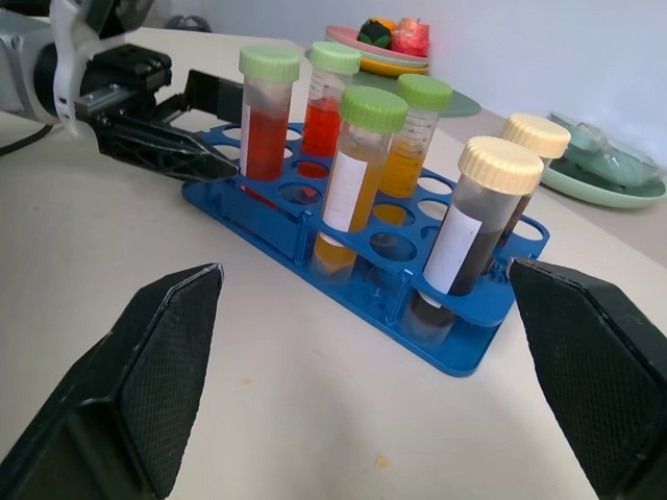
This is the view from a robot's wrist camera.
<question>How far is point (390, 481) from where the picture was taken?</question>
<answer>That's 0.176 metres.</answer>
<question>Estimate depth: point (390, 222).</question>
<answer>Depth: 0.283 metres.</answer>
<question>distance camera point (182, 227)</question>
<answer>About 0.289 metres from the camera.</answer>
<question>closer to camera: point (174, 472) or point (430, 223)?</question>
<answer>Point (174, 472), it seems.</answer>
